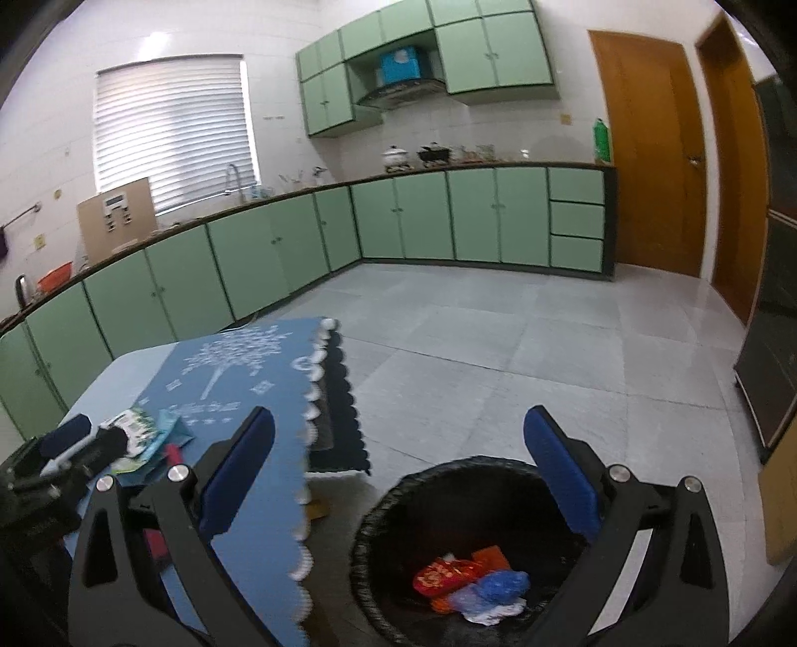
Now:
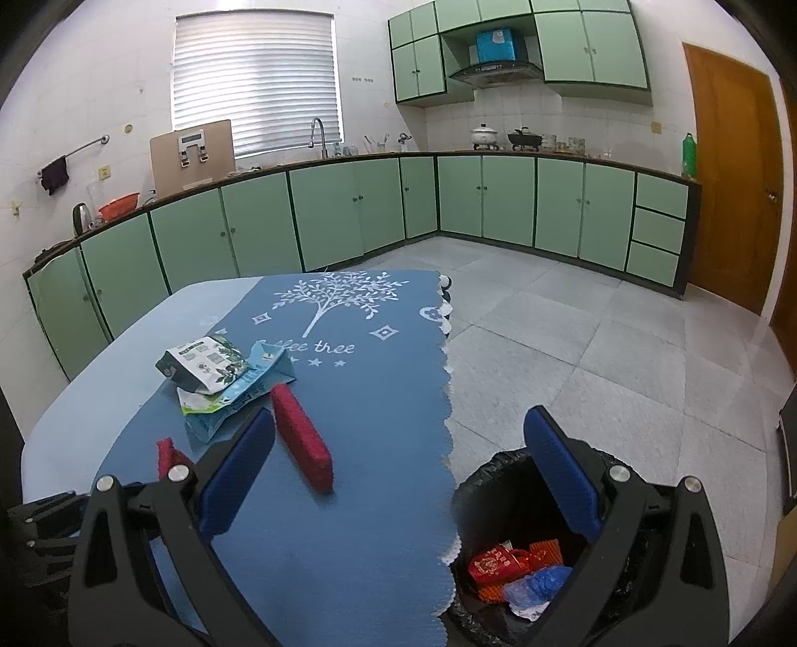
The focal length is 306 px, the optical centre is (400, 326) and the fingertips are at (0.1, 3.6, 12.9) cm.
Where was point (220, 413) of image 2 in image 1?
[140, 471]
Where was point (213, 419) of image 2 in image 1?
[136, 476]
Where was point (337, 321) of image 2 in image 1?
[229, 381]
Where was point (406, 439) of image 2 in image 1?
[265, 480]
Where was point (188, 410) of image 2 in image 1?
[117, 471]
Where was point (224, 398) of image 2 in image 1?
[143, 458]
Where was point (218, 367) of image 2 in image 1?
[137, 434]
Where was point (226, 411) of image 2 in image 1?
[145, 469]
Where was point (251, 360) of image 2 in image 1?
[160, 426]
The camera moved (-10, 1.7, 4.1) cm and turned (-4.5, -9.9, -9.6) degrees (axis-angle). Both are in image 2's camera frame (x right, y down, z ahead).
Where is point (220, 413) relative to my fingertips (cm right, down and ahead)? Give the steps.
In image 1: (140, 471)
Lens distortion: too large to triangulate
Depth by eye ≈ 22.0 cm
Right of the camera ≈ -15.3 cm
Down from the camera ≈ 7.4 cm
From the fingertips = (right, down, depth) − fingertips = (-15.3, 7.4, 22.0) − (0.1, 3.6, 12.9) = (-15.4, 3.8, 9.1) cm
Is that point where the fingertips would close? no
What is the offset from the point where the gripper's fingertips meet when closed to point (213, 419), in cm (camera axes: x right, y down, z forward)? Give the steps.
In image 1: (136, 476)
Lens distortion: too large to triangulate
Depth by eye ≈ 21.5 cm
Right of the camera ≈ -15.8 cm
Down from the camera ≈ 7.9 cm
From the fingertips = (right, down, depth) − fingertips = (-15.8, 7.9, 21.5) − (0.1, 3.6, 12.9) = (-15.9, 4.3, 8.6) cm
Is that point where the fingertips would close? no
